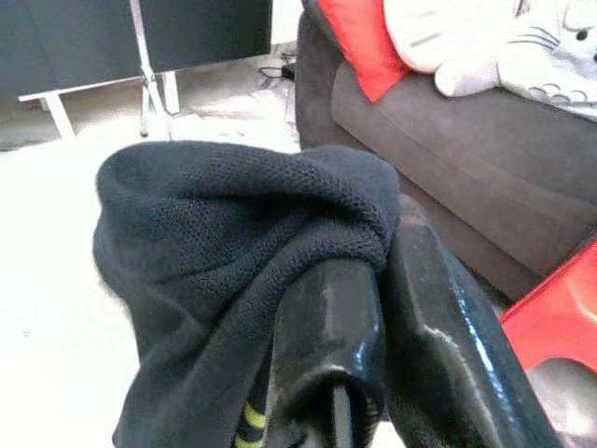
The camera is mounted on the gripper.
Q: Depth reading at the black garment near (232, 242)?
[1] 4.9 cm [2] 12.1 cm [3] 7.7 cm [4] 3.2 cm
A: [3]
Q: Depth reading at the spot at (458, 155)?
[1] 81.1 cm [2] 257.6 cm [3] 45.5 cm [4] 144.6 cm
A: [1]
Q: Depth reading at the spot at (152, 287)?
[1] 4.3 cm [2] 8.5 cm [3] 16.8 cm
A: [2]
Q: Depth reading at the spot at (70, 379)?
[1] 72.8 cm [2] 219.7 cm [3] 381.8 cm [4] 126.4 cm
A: [1]
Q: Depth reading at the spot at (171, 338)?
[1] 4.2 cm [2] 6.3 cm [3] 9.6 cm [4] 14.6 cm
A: [3]
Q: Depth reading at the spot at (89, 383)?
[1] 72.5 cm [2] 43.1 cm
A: [1]
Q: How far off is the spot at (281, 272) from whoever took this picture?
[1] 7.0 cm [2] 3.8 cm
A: [1]
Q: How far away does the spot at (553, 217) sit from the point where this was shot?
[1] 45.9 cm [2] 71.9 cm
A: [2]
